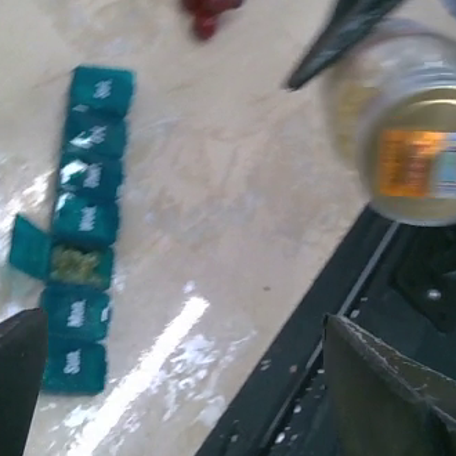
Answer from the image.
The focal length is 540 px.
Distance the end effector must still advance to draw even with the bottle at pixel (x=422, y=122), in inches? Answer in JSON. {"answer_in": 1.1}
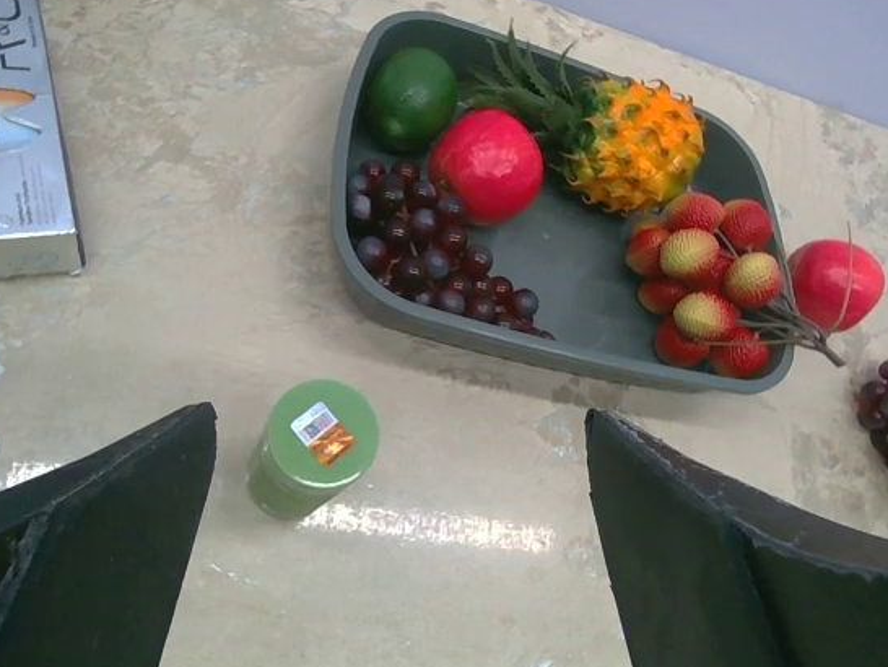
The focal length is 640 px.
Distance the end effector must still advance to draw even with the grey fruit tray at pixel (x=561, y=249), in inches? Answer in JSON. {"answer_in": 11.5}
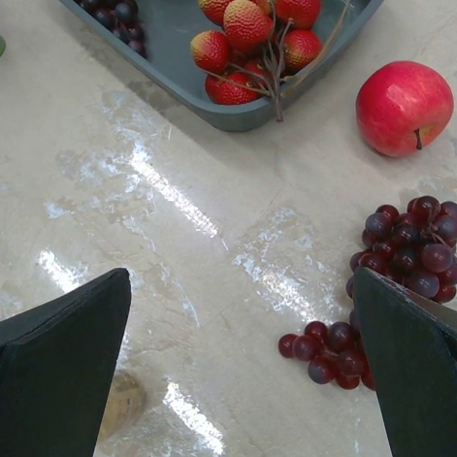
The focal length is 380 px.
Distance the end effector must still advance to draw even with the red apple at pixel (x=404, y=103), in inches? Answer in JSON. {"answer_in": 7.6}
